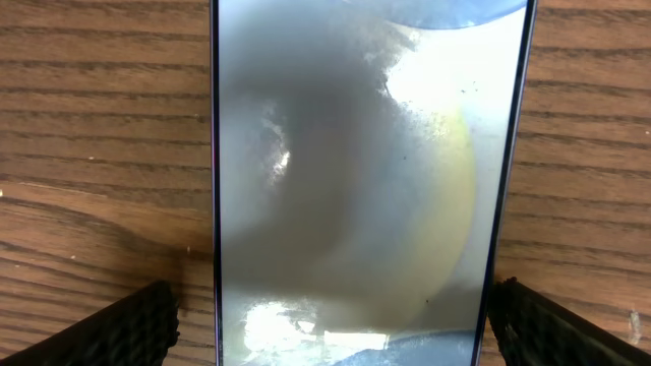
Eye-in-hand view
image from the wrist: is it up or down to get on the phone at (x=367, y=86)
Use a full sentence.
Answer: Seen from the hand camera, aiming at the phone calls for a shift up.
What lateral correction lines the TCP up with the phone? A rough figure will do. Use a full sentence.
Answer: The left-right offset of the phone with respect to the end effector is 1 cm right.
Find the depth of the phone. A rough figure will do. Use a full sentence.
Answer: In camera coordinates, the phone has a depth of 9 cm.
